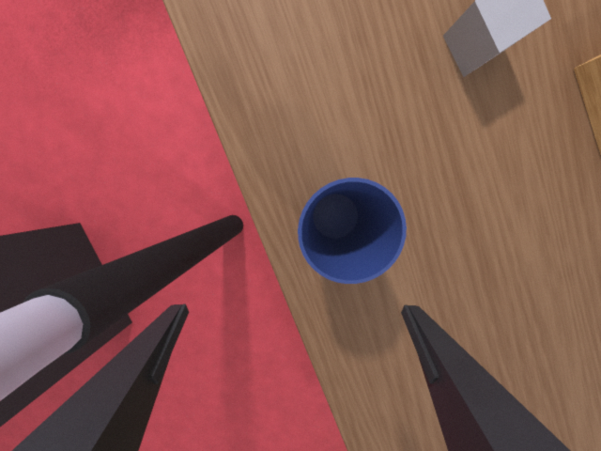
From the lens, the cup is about 288 mm away.
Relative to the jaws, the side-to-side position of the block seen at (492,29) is 174 mm to the right.
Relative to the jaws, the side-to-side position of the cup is 65 mm to the right.
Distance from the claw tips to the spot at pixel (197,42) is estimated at 301 mm.
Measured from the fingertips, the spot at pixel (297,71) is 257 mm away.
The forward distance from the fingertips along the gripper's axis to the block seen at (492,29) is 198 mm.
